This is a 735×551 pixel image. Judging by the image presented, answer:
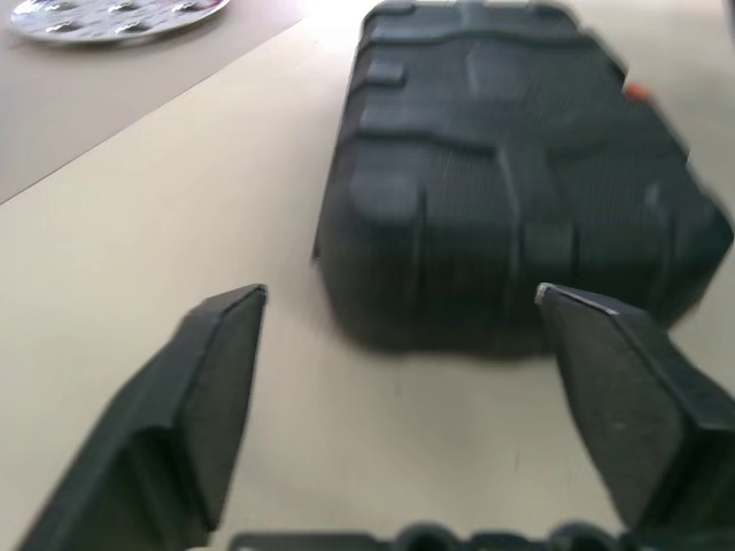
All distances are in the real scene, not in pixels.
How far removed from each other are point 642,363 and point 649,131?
0.145 meters

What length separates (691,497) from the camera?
0.205ft

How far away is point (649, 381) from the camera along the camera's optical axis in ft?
0.215

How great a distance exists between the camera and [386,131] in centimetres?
17.6

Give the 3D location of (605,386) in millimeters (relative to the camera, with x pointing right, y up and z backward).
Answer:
(40, -19, -76)

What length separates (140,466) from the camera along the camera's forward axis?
6.0 cm

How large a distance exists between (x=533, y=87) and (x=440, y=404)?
146 millimetres

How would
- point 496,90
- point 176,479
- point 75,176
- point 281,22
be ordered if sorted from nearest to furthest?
point 176,479
point 496,90
point 75,176
point 281,22

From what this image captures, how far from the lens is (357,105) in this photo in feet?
0.659

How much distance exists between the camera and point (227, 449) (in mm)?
74

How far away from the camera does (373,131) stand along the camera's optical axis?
0.176 metres

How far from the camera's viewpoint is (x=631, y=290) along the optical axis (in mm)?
140

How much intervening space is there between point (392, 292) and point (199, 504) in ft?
0.301

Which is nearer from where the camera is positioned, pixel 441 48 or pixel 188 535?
pixel 188 535

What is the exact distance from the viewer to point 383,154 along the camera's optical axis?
166 mm

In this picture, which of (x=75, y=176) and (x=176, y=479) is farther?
(x=75, y=176)

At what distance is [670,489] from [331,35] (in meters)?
0.403

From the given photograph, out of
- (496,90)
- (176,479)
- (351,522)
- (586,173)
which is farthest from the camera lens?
(496,90)

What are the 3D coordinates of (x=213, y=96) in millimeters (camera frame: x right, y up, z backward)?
(-108, 124, -311)

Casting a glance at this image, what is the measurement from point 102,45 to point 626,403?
1.534ft

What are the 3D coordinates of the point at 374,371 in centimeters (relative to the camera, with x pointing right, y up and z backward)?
(0.2, -3.4, -16.0)

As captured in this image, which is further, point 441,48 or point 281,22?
point 281,22

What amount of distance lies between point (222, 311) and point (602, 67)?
221 millimetres
